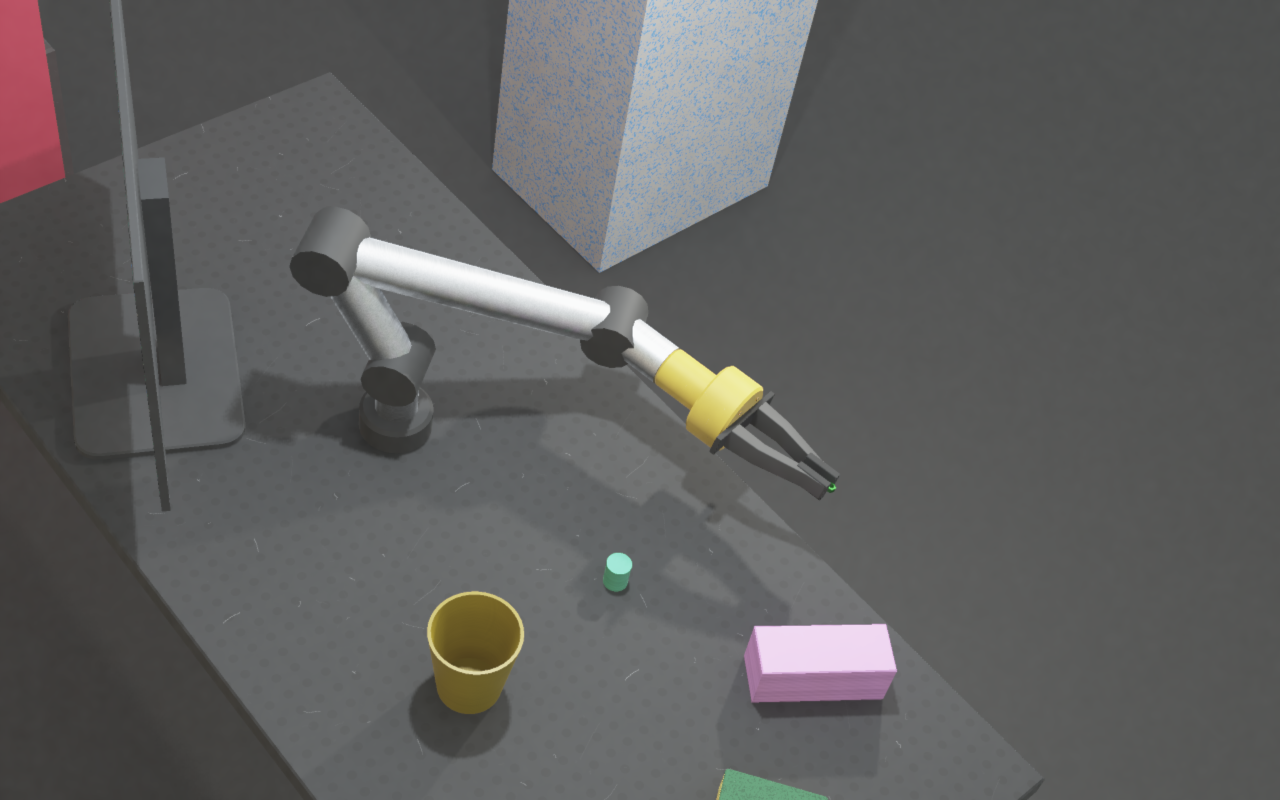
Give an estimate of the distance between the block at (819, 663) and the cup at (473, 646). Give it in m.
0.33 m
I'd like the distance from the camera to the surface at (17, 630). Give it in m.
2.29 m
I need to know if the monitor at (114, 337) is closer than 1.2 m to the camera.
Nope
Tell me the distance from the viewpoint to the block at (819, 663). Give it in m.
1.63 m
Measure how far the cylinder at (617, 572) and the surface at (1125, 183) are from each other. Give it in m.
1.88 m
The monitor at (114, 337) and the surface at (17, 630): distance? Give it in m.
0.66 m
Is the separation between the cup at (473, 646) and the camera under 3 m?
Yep
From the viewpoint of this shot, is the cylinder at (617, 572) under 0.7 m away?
Nope
